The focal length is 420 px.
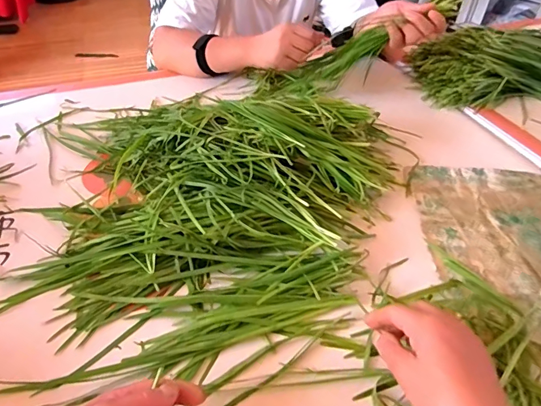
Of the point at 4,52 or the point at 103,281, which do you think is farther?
the point at 4,52

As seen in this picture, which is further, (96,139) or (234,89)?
(234,89)

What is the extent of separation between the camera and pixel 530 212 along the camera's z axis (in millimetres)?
569

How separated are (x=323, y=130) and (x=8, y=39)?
256.8cm

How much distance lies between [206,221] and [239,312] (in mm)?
109

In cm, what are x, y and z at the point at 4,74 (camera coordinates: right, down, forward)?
(-155.7, -75.0, 220.6)

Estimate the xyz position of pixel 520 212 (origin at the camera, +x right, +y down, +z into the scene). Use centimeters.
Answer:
(30.2, 0.8, 56.8)

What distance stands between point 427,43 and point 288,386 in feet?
2.287

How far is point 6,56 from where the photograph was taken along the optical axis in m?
2.274

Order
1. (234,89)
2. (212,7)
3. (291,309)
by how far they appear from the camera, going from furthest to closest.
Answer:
(212,7) > (234,89) > (291,309)

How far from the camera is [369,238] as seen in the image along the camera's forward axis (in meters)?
0.536

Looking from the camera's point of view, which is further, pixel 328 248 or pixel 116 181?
pixel 116 181

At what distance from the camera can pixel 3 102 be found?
2.287ft

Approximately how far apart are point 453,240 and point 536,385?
0.555 feet

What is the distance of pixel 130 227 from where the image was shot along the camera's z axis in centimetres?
48.5

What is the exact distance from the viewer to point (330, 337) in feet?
1.441

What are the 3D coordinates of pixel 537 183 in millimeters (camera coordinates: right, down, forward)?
(348, -30, 612)

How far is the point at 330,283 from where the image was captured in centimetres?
47.1

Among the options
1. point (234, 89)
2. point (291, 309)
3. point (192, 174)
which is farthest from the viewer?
point (234, 89)

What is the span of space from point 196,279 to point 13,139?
1.318 feet

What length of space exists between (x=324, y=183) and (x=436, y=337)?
0.259 metres

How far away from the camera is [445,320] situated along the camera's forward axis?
35.4 centimetres

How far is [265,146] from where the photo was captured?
0.547 metres
